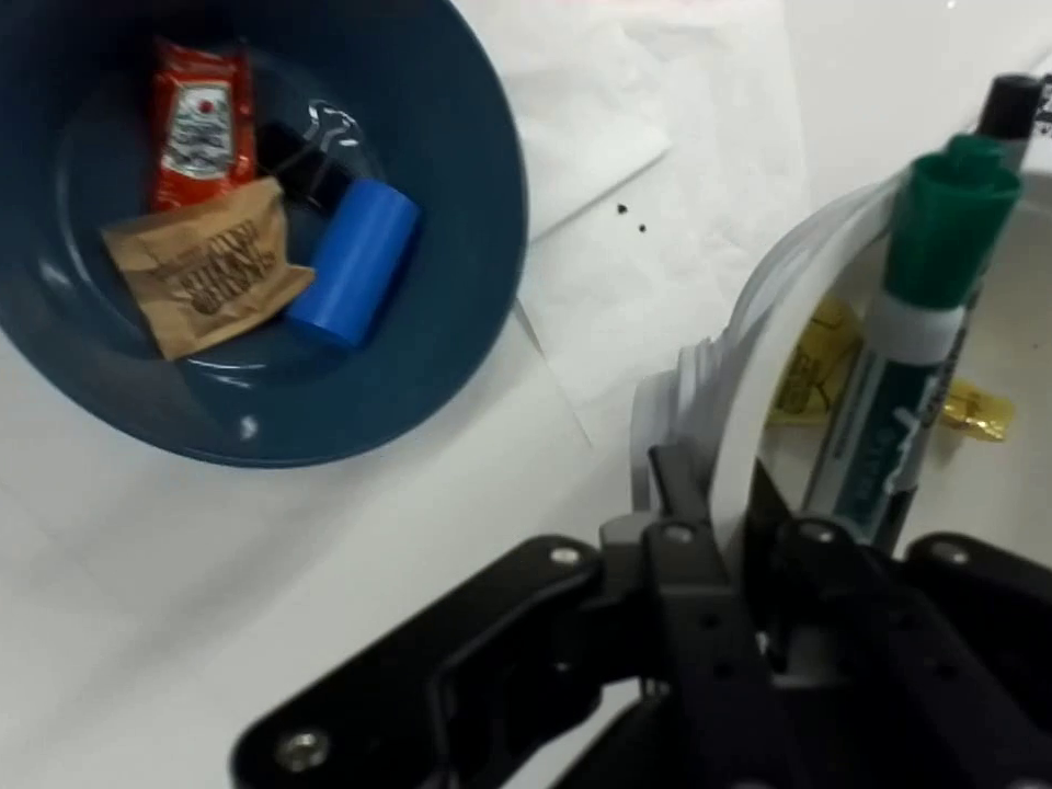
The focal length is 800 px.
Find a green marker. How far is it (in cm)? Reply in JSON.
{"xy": [957, 198], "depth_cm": 13.4}
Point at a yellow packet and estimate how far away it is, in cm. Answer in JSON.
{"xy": [976, 412], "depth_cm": 22.6}
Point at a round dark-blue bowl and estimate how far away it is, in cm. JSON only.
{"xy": [275, 401], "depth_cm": 27.9}
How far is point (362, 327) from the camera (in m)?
0.29
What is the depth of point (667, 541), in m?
0.12
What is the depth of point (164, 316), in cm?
27.0
